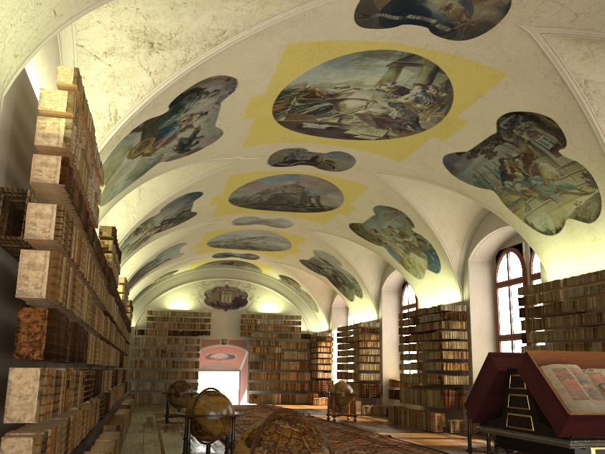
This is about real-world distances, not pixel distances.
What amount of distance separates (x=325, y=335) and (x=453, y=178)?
19.6 metres

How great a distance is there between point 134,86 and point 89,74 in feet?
2.28

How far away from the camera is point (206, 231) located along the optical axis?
2567 centimetres

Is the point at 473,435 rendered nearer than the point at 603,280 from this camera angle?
No

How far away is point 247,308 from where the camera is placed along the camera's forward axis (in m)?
36.1

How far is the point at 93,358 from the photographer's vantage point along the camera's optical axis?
10764mm

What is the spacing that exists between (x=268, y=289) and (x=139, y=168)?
23807 millimetres

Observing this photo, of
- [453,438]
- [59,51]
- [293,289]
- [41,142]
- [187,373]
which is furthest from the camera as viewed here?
[293,289]

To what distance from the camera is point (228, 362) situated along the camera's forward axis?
37.4m

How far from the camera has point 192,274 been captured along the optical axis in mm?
35849

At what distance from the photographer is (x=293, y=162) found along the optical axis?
1792 centimetres

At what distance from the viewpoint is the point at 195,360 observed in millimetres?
34864

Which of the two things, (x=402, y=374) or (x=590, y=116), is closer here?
(x=590, y=116)

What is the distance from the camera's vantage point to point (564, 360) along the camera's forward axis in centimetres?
592

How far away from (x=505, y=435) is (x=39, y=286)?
4780 mm

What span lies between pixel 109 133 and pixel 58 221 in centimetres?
448

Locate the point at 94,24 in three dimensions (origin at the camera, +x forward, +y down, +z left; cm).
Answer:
(926, -292, 300)

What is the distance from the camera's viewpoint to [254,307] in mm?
36237

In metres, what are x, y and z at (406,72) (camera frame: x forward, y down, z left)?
(12.45, -3.02, -2.03)

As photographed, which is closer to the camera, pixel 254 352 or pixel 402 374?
pixel 402 374

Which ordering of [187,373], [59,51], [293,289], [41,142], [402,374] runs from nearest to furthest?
[41,142] < [59,51] < [402,374] < [187,373] < [293,289]

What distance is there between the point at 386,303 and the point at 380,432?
9.29 m

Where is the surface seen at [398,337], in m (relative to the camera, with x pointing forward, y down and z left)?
(27.39, 4.74, -4.14)
